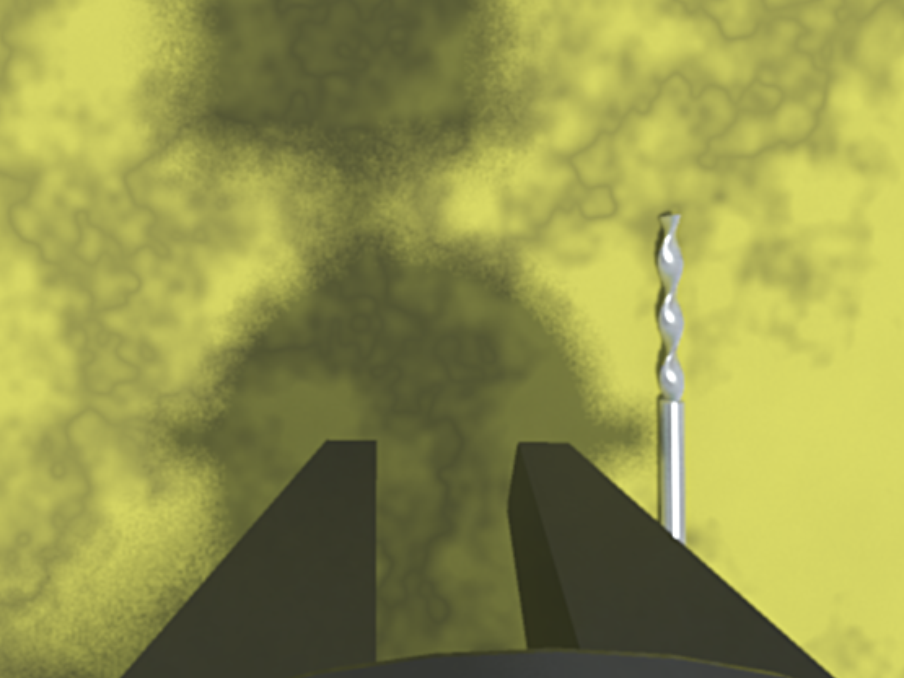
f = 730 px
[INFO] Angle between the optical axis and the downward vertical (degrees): 9
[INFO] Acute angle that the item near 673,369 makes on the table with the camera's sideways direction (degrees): 89
